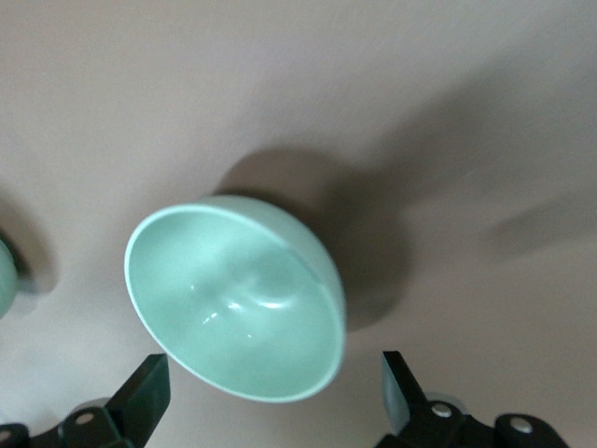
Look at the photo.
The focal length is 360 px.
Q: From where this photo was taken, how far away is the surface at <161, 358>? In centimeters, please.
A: 14.3 centimeters
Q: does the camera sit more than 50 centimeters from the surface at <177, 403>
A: no
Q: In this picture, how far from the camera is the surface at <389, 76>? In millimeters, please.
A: 165 millimeters
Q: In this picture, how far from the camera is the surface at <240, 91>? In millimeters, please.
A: 193 millimeters
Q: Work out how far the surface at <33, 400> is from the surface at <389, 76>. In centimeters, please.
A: 60.5 centimeters
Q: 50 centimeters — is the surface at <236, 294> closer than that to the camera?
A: yes
